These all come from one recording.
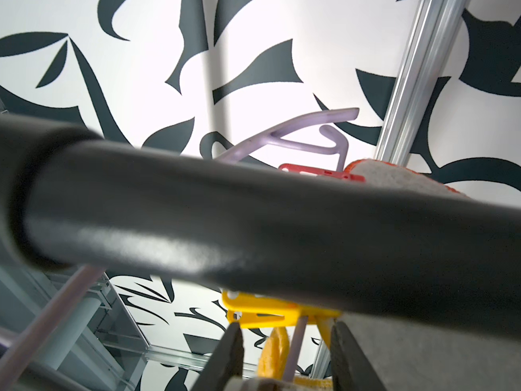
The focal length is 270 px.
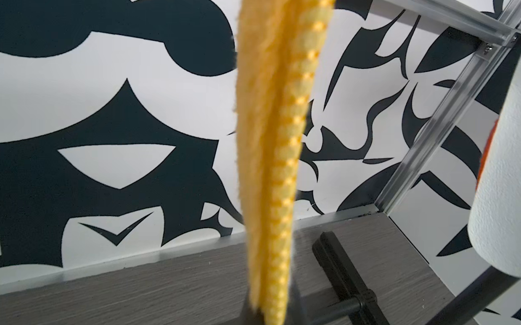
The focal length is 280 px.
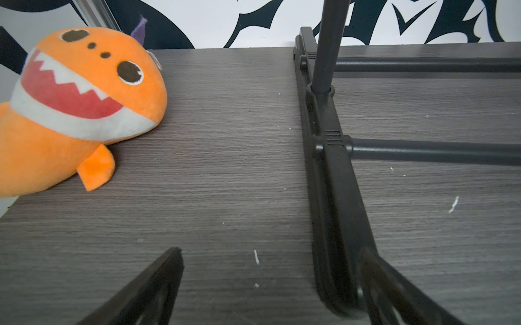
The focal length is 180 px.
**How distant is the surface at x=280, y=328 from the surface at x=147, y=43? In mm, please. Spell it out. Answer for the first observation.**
three hundred thirteen millimetres

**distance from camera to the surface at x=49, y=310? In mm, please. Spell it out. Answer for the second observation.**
three hundred thirty-nine millimetres

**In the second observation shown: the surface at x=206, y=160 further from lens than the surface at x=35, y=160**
yes

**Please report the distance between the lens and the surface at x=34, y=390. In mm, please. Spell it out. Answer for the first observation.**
two hundred twenty-seven millimetres

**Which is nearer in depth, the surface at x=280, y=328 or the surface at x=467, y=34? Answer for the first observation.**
the surface at x=280, y=328

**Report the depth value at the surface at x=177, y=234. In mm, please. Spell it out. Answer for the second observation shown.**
four hundred fifty-two millimetres

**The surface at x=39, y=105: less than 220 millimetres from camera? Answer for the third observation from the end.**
no

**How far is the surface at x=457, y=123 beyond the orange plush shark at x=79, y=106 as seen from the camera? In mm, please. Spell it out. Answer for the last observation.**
sixty-four millimetres

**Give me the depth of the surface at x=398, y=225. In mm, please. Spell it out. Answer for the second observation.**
seven hundred six millimetres

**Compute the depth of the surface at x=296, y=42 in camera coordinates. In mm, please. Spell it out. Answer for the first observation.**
two hundred sixty-six millimetres

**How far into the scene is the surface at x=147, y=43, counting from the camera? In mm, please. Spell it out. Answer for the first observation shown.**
three hundred seven millimetres

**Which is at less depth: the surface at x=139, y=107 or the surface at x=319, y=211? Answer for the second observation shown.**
the surface at x=139, y=107

